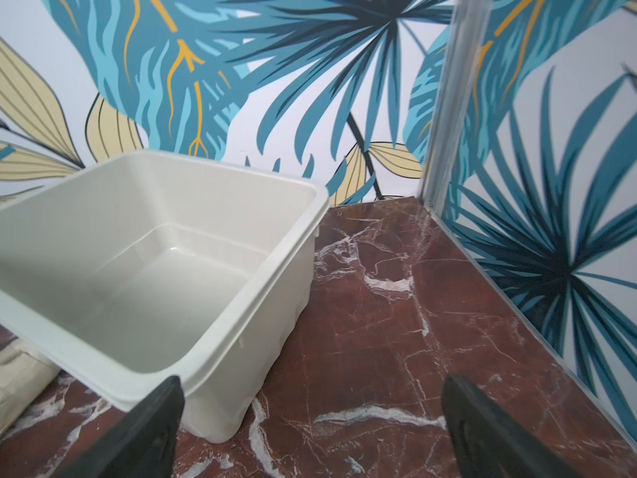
Which is the more distant of the spot at pixel 236,412 and the spot at pixel 189,201? -> The spot at pixel 189,201.
The spot at pixel 47,271 closer than the box seen at 254,343? -> No.
depth of the spot at pixel 315,40 relative to the spot at pixel 108,209, how much more
(in centimetres) -> 5.2 centimeters.
the depth at the spot at pixel 139,297, in centimetres? -> 35.1 centimeters.
Distance between the spot at pixel 189,201 and the box seen at 254,343 please
(in centimetres) -> 23.0 centimeters.
What depth would a depth sensor at the camera report for the spot at pixel 291,381, in centimetres? -> 27.1 centimeters.
